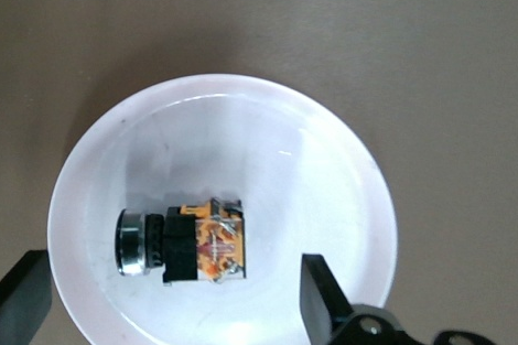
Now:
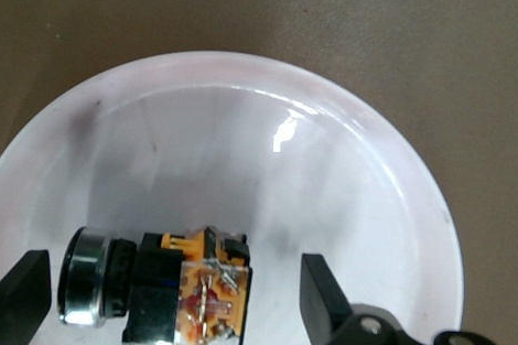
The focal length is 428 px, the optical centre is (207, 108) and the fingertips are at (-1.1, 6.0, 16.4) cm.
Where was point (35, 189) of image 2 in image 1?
[88, 187]
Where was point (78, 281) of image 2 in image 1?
[128, 242]
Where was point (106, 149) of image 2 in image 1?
[133, 152]
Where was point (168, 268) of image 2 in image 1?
[187, 227]
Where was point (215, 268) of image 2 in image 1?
[219, 221]
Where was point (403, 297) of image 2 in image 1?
[359, 228]
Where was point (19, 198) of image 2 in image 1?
[77, 195]
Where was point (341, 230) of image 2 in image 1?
[306, 188]
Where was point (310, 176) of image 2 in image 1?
[280, 152]
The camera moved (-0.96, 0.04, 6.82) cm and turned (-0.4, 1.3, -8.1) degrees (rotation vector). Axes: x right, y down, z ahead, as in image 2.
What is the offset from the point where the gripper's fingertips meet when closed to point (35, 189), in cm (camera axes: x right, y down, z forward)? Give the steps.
Match in image 1: (88, 187)
Lens distortion: small
With the camera's turn undone = (88, 187) rotated by (0.4, -1.3, 8.1) degrees = (68, 166)
Parallax in x = 68 − 35 = 33 px
Pixels from centre = 68 − 207 = -139 px
Depth = (focal length × move right − pixels from centre × move ahead) / parallax = (428 × (-0.96) − (-139) × 6.82) / 33 = (-410.88 − (-947.98)) / 33 = 537.1 / 33 = 16.3 cm
Right of the camera = (x − centre x) × depth / focal length = (35 − 207) × 16.3 / 428 = -6.6 cm
Down from the camera = (y − centre y) × depth / focal length = (189 − 108) × 16.3 / 428 = 3.1 cm
Offset = (right, down, depth) − fingertips = (-6.6, 3.1, 16.3) − (-1.1, 6.0, 16.4) = (-5.5, -2.9, -0.1) cm
If I closed now, would that point be between the fingertips? no
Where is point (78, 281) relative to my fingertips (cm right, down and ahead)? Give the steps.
Match in image 1: (128, 242)
Lens distortion: small
With the camera's turn undone = (128, 242) rotated by (0.4, -1.3, 8.1) degrees = (100, 226)
Parallax in y = 226 − 281 = -55 px
Pixels from centre = 226 − 108 = 118 px
Depth = (focal length × move down − pixels from centre × move ahead) / parallax = (428 × 0.04 − 118 × 6.82) / (-55) = (17.12 − 804.76) / (-55) = -787.64 / (-55) = 14.3 cm
Right of the camera = (x − centre x) × depth / focal length = (78 − 207) × 14.3 / 428 = -4.3 cm
Down from the camera = (y − centre y) × depth / focal length = (281 − 108) × 14.3 / 428 = 5.8 cm
Offset = (right, down, depth) − fingertips = (-4.3, 5.8, 14.3) − (-1.1, 6.0, 16.4) = (-3.2, -0.2, -2.1) cm
If I closed now, would that point be between the fingertips? maybe
